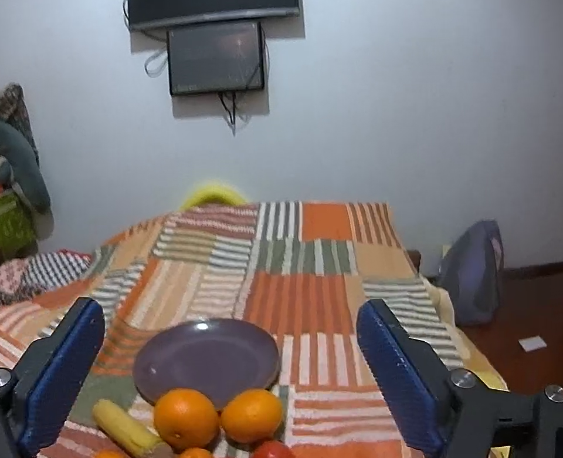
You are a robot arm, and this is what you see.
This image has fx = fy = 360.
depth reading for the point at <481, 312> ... 1.35 m
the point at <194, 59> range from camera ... 1.31 m
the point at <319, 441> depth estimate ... 0.33 m
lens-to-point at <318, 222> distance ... 0.85 m
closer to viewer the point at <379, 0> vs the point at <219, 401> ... the point at <219, 401>
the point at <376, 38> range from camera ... 1.36 m
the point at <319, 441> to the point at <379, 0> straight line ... 1.59 m
